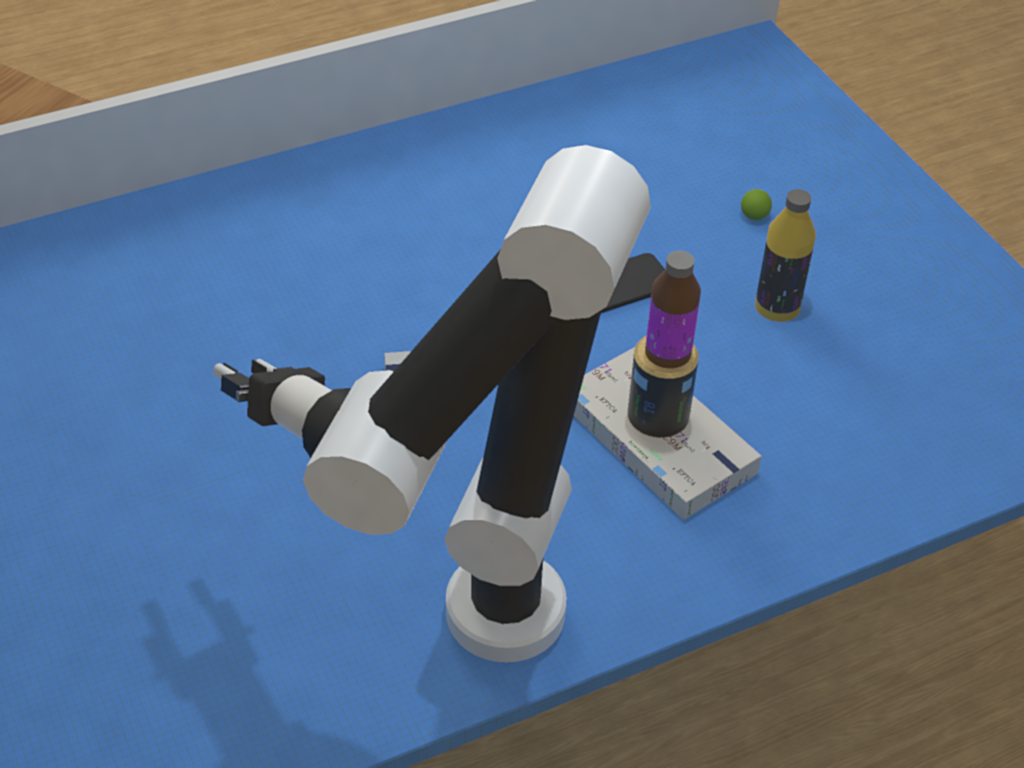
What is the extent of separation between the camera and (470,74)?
7.709 ft

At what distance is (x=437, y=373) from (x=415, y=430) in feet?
0.182

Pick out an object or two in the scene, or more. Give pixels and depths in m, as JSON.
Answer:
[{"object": "box", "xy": [668, 461], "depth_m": 1.863}]

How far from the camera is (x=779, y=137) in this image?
234.0 cm

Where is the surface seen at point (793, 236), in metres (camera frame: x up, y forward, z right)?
(0.182, 1.976, 0.346)

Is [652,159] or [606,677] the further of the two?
[652,159]

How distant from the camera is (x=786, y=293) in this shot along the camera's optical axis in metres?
2.038

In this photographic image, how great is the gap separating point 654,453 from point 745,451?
107 mm

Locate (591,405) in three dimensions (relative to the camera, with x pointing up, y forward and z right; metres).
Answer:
(-0.026, 1.921, 0.095)

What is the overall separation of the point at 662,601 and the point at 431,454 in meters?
0.475

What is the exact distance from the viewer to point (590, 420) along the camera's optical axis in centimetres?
192.2

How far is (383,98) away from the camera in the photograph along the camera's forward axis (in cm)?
230.8

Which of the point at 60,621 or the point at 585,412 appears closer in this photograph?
the point at 60,621

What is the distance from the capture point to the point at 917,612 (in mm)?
2558

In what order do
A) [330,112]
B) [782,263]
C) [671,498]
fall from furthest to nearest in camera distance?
[330,112]
[782,263]
[671,498]

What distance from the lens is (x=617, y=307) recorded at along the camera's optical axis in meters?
2.082

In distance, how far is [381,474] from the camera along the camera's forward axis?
134.9 centimetres

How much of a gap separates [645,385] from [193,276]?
650mm
